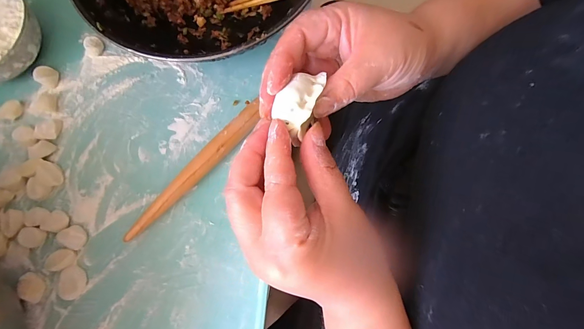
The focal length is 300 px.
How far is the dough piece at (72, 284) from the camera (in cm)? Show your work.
Endpoints: (73, 264), (73, 299)
Real size ≈ 4.2 cm
Size in the image = 299 - 264 = 35 px
Depth = focal length * real size / size in the image = 300 * 4.2 / 35 = 36.0 cm
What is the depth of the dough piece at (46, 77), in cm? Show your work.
Endpoints: (32, 76), (59, 76)
Real size ≈ 3.7 cm
Size in the image = 59 - 32 = 27 px
Depth = focal length * real size / size in the image = 300 * 3.7 / 27 = 41.1 cm
